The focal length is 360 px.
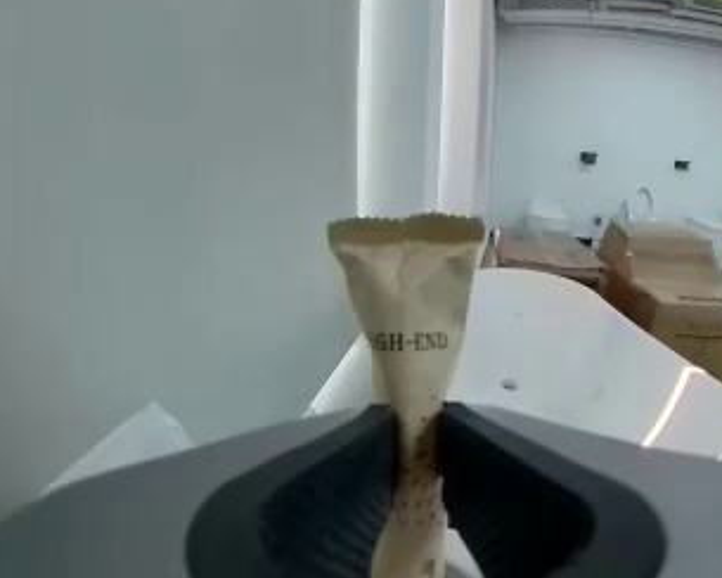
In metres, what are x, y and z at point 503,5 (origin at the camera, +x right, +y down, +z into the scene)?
(1.381, -2.852, 2.739)

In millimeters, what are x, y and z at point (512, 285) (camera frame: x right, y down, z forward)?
(595, -4, 1332)

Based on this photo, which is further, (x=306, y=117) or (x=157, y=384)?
(x=306, y=117)

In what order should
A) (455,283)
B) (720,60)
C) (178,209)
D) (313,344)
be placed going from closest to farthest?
(455,283)
(178,209)
(313,344)
(720,60)

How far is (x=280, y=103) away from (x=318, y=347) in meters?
0.53

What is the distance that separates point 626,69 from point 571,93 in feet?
2.17

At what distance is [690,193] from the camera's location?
9.005 feet

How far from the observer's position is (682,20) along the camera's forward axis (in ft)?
6.56

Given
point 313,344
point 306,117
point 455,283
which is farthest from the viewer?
point 313,344

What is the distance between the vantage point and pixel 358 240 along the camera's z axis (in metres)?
0.11

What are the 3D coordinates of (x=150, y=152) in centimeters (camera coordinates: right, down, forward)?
(-23.5, -14.2, 35.2)

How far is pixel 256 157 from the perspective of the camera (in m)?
0.53

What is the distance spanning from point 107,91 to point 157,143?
81 mm

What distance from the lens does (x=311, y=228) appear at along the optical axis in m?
0.73

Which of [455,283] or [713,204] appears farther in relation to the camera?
[713,204]

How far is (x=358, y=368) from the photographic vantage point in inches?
38.13

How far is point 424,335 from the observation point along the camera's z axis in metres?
0.11

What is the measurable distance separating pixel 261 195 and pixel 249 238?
72mm

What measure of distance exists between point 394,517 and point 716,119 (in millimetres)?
4668

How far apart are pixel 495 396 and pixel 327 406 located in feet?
2.41

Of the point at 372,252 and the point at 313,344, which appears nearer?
the point at 372,252

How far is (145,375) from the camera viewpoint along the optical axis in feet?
1.30

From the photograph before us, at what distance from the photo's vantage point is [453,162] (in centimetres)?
171.3
